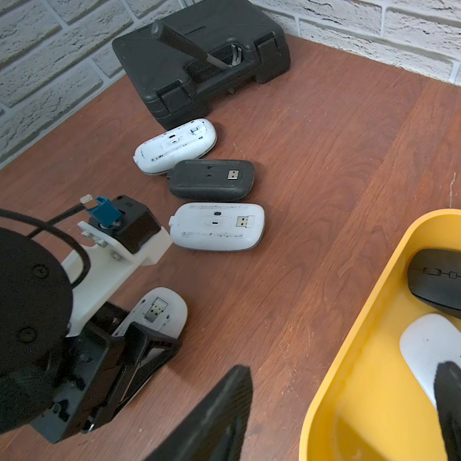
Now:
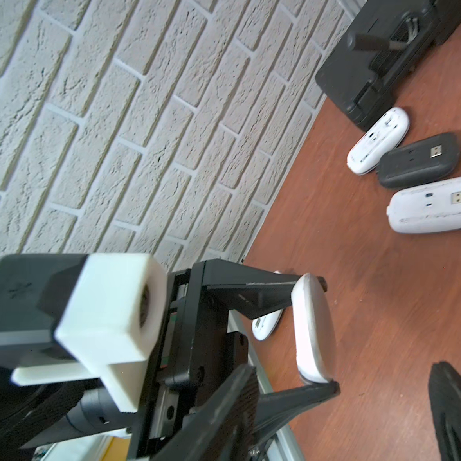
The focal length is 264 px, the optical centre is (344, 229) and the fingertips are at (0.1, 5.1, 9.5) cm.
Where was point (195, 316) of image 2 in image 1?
out of view
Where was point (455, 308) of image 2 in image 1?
[221, 326]
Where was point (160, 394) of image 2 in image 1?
out of view
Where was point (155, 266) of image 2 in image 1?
out of view
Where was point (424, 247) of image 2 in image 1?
[204, 264]
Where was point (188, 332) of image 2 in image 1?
out of view
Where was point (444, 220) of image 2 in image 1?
[226, 240]
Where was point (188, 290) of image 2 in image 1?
out of view
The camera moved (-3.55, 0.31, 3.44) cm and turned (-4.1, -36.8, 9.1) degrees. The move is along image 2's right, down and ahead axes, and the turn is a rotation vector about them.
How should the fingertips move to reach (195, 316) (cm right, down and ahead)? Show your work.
In image 1: out of view, so can't triangulate
Depth by eye ≈ 16.8 cm
Right of the camera ≈ -9.5 cm
Down from the camera ≈ 5.2 cm
Offset = (right, down, depth) − fingertips = (-9.5, 5.2, 16.8) − (0.1, 5.1, 9.5) = (-9.6, 0.1, 7.3) cm
Between the fingers? no
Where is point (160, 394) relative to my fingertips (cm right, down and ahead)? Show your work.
In image 1: out of view, so can't triangulate
Depth by eye ≈ 15.2 cm
Right of the camera ≈ -10.6 cm
Down from the camera ≈ 8.9 cm
Offset = (right, down, depth) − fingertips = (-10.6, 8.9, 15.2) − (0.1, 5.1, 9.5) = (-10.7, 3.8, 5.7) cm
Between the fingers? no
